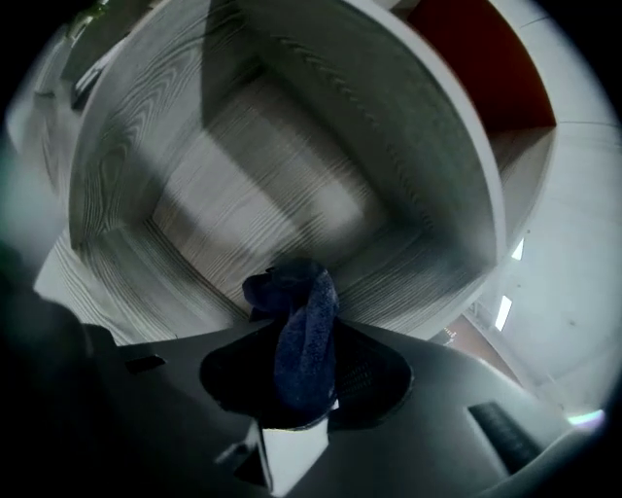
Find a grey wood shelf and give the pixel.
(x=243, y=185)
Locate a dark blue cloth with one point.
(x=303, y=335)
